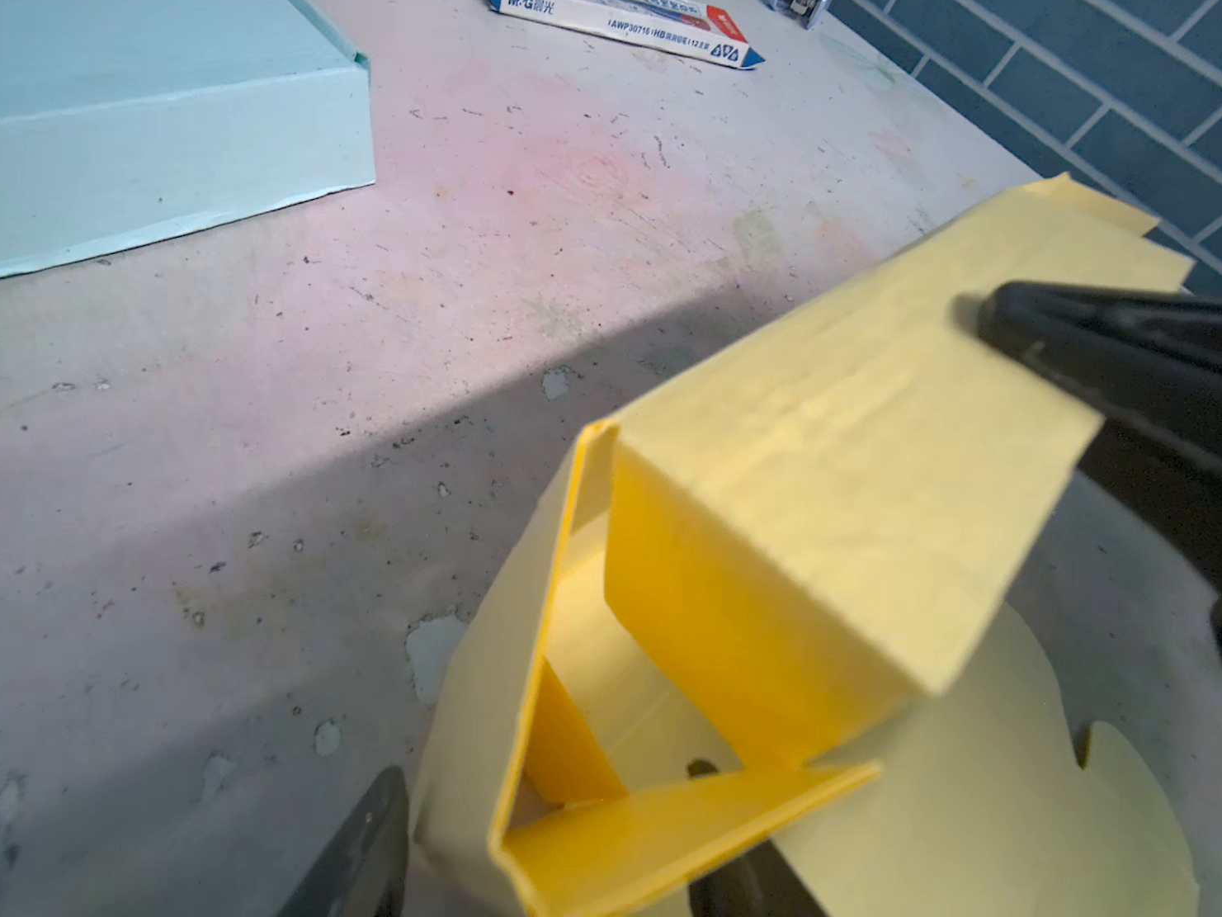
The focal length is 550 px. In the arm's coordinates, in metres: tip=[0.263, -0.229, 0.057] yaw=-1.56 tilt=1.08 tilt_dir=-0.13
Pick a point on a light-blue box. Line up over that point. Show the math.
Light-blue box: at (49, 96)
Spot straight below the gripper: (480, 815)
Error right in the picture ≈ -0.139 m
Error up in the picture ≈ 0.159 m
Picture right, in the arm's axes = (cos(yaw), sin(yaw)) = (cos(-1.56), sin(-1.56)) = (0.011, -1.000)
Picture up, in the arm's axes = (-sin(yaw), cos(yaw)) = (1.000, 0.011)
Move = error right * picture right + error up * picture up = -0.139 * (0.011, -1.000) + 0.159 * (1.000, 0.011) = (0.157, 0.141) m
Goal = tip + move = (0.263, -0.229) + (0.157, 0.141) = (0.420, -0.088) m
Length of the move = sqrt(0.157^2 + 0.141^2) = 0.211 m
Lined up before the move (within 0.02 m)? 0.211 >= 0.02, so no
